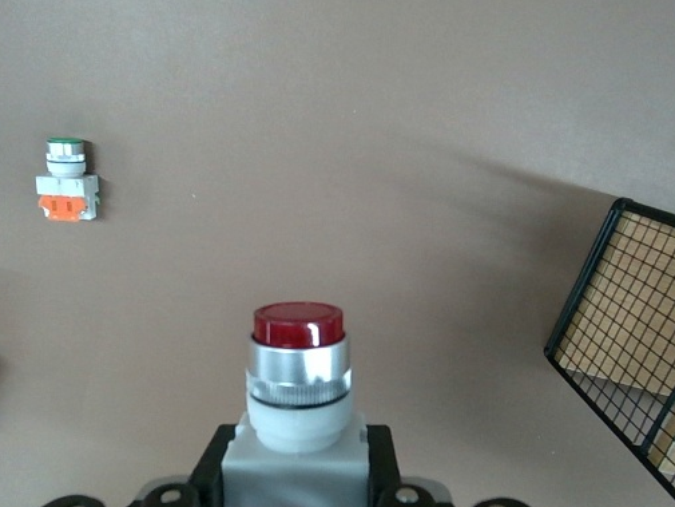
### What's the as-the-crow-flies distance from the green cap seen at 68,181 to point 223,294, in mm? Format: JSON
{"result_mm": 154}

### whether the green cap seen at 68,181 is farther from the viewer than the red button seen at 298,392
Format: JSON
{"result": true}

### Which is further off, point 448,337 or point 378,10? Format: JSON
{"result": "point 448,337"}

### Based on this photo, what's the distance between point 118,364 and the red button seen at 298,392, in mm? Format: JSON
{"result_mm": 409}

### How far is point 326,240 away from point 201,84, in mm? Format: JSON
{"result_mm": 160}

